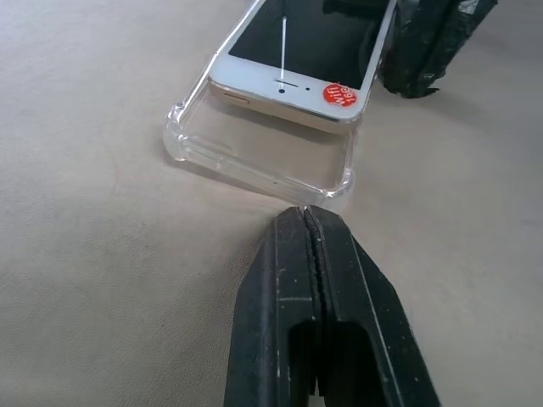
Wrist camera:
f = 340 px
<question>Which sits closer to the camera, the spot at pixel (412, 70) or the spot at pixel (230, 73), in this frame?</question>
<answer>spot at pixel (230, 73)</answer>
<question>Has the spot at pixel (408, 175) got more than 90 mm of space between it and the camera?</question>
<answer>yes</answer>
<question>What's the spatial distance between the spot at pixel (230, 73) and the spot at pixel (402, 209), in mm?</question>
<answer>70</answer>
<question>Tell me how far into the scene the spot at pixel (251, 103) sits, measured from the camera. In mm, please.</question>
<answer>105</answer>
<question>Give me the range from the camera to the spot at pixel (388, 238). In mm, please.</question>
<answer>101</answer>
